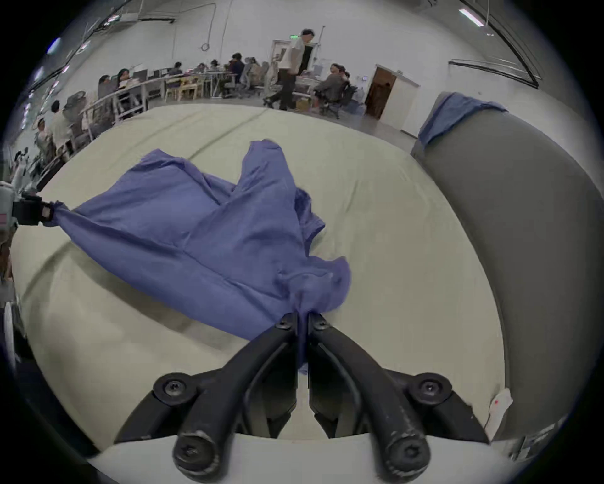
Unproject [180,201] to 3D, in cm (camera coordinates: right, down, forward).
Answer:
(-22.1, -7.3, 27.2)

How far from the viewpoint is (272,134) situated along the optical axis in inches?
22.56

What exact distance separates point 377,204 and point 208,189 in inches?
15.22

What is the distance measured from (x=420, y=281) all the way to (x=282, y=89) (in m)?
3.87

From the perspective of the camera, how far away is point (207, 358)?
0.16 m

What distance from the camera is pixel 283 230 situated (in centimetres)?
25.6

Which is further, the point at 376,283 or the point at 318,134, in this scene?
the point at 318,134

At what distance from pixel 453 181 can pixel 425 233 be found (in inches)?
17.21

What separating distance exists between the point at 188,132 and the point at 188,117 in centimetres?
27.0

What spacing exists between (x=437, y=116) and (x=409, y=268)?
0.93 meters

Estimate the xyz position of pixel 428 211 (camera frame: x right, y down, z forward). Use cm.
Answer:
(40.6, -9.7, 47.5)

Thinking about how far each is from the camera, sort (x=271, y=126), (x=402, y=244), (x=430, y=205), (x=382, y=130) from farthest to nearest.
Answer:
(x=382, y=130), (x=271, y=126), (x=430, y=205), (x=402, y=244)

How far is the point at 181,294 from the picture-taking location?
139mm

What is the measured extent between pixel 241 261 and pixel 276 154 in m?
0.34

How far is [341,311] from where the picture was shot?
23.1cm

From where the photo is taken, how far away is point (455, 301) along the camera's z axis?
10.95 inches

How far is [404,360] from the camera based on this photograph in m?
0.20

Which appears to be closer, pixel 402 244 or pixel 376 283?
pixel 376 283

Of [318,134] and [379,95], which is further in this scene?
[379,95]

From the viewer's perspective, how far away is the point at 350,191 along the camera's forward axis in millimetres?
426

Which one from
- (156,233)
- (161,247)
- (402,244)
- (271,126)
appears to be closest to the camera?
(161,247)

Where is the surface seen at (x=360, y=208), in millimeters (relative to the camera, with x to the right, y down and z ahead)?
(131, -75, 386)

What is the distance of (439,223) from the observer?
0.45m
